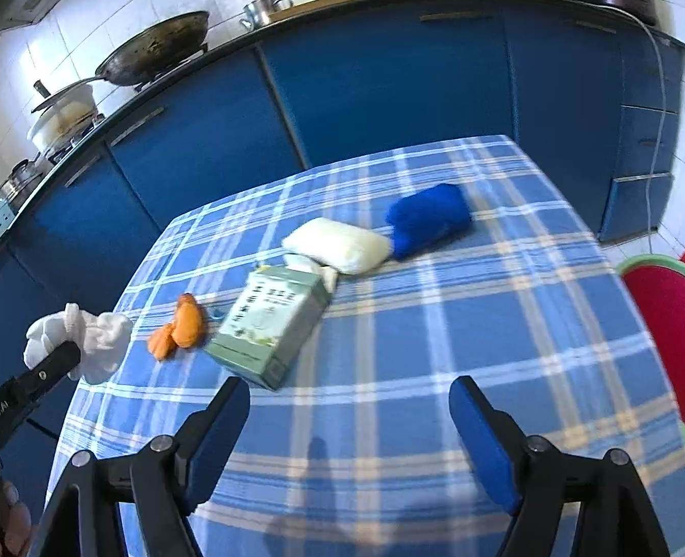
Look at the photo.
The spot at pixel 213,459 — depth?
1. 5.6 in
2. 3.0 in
2.
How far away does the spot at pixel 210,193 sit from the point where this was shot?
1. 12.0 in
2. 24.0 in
2.
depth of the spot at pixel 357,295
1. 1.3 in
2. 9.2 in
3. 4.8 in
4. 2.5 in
2.
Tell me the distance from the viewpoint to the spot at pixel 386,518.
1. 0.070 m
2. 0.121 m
2.
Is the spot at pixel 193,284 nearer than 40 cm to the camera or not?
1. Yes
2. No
1.
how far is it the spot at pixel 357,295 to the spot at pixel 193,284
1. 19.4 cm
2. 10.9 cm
1.
